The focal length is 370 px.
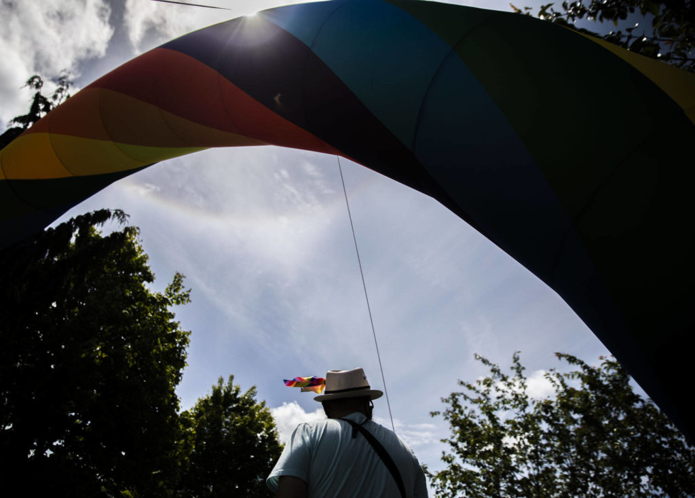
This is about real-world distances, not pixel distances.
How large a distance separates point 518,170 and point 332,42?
1162mm

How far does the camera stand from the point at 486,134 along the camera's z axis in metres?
1.29

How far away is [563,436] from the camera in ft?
36.2

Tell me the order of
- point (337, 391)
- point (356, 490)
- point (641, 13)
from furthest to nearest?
point (641, 13), point (337, 391), point (356, 490)

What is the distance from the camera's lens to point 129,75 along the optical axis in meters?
2.93

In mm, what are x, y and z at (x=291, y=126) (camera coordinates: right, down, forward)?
(-323, -704, 2146)

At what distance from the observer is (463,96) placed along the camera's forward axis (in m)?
1.36

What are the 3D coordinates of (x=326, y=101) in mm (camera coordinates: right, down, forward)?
(-104, -719, 1817)

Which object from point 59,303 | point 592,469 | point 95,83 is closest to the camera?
point 95,83

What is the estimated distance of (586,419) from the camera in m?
10.5

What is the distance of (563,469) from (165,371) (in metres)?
11.8

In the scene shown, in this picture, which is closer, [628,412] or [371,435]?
[371,435]

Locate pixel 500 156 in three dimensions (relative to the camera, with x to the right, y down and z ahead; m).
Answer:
(0.52, -0.31, 1.27)

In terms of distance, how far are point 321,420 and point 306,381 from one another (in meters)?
1.61

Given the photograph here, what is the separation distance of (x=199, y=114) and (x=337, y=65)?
1406mm

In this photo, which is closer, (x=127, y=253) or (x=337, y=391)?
(x=337, y=391)

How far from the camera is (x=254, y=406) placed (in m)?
20.7

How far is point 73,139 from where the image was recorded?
316 cm

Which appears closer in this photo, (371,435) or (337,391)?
(371,435)

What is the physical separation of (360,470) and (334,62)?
179 centimetres

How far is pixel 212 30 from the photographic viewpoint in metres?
2.61

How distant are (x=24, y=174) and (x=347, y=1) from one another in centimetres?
307

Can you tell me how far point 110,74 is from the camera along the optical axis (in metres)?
3.03
